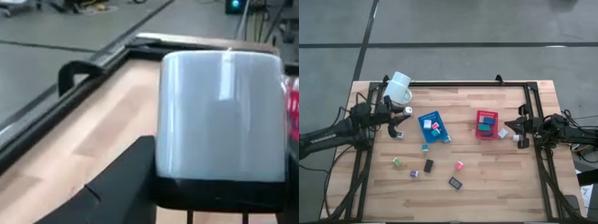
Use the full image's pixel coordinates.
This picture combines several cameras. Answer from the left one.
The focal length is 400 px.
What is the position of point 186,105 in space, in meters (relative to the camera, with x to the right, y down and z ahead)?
(0.008, -0.002, 0.084)

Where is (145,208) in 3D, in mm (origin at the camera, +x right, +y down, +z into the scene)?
(-1, 19, 82)

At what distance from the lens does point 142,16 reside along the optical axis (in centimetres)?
403.8

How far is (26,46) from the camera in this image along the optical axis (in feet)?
10.954

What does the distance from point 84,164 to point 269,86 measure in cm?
42.0

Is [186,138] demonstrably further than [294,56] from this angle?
No

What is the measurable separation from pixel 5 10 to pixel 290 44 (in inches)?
159.02

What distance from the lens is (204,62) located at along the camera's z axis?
85 mm

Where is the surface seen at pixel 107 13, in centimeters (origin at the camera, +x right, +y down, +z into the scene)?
(-43.5, -104.4, 416.4)

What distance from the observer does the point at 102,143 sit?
0.525 metres

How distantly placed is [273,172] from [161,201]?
2.4 cm

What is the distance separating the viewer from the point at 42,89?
2.635 metres

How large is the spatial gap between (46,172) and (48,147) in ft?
0.177

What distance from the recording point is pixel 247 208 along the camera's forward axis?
82 millimetres

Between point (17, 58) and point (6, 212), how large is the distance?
9.373 feet

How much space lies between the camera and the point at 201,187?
8.2 centimetres

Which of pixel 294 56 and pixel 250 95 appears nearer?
pixel 250 95

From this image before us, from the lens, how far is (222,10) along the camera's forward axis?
4129 millimetres

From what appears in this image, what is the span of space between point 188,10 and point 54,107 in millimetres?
3777

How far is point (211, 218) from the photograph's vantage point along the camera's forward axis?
397 mm
